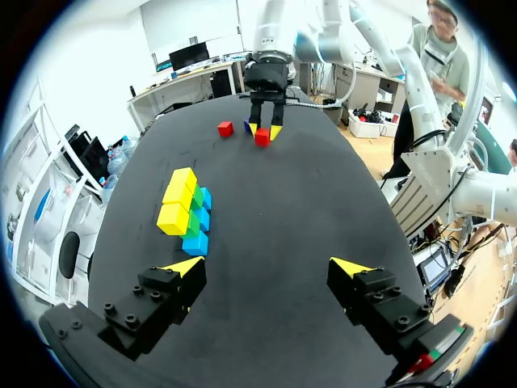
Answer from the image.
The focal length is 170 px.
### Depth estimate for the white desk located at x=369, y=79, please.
About 1284 millimetres

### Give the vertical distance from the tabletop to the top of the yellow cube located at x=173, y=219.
About 87 millimetres

